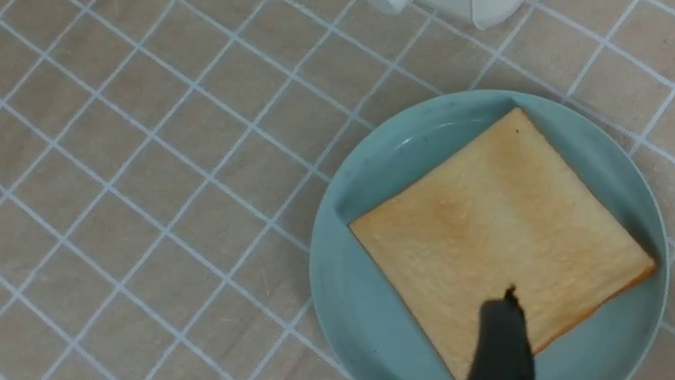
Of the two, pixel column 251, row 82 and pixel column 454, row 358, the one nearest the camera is pixel column 454, row 358.
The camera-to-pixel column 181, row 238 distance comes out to 19 inches.
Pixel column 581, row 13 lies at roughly 19 inches from the camera.
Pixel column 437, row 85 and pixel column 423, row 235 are 4 inches apart.
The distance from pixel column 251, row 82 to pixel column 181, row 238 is 4 inches.
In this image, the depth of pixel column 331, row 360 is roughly 18 inches.
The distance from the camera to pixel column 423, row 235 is 16 inches.
